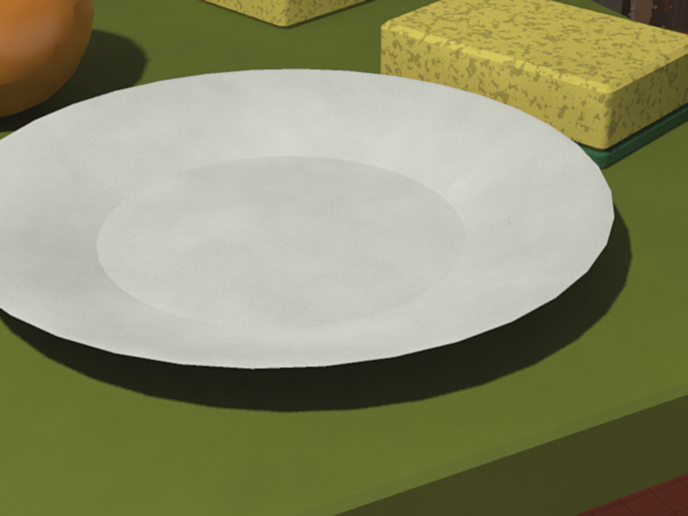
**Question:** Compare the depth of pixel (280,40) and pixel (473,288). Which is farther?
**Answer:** pixel (280,40)

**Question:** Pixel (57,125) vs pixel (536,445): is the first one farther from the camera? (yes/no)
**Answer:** yes

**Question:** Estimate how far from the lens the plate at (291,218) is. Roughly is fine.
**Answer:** 421 mm

